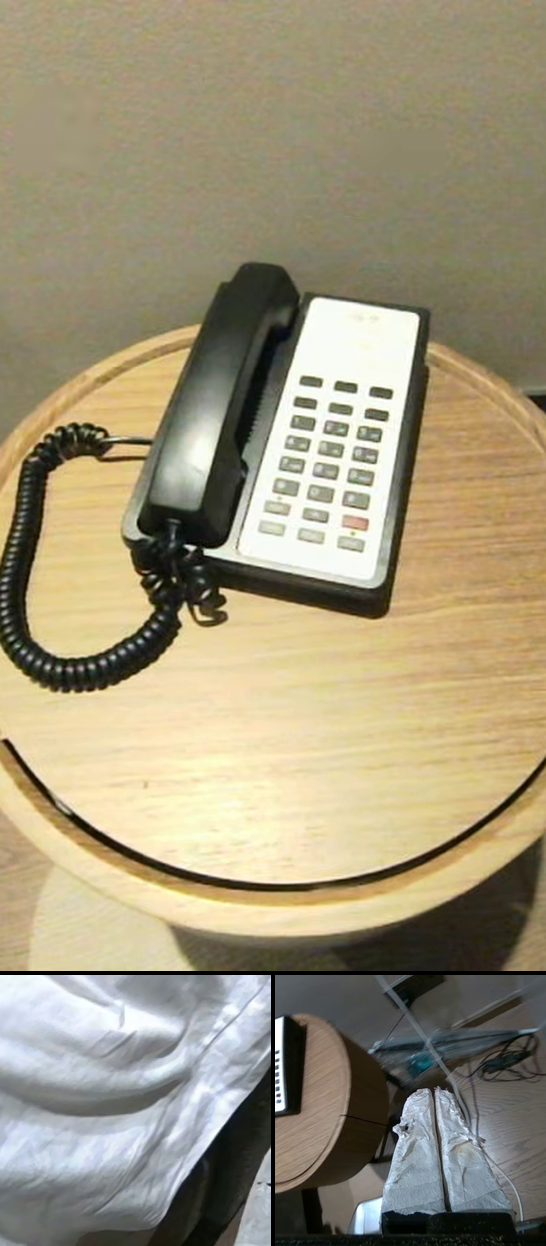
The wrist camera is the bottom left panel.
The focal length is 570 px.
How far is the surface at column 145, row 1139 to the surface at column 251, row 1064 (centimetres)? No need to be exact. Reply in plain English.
Straight-line distance, the surface at column 145, row 1139 to the surface at column 251, row 1064: 9 cm.
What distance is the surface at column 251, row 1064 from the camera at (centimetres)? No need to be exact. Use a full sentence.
The range from the camera to the surface at column 251, row 1064 is 34 cm.
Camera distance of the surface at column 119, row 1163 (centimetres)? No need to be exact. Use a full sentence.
Measured from the camera, the surface at column 119, row 1163 is 28 cm away.
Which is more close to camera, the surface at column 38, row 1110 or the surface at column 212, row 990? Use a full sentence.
In this photo, of the surface at column 38, row 1110 and the surface at column 212, row 990, the one closer to the camera is the surface at column 38, row 1110.
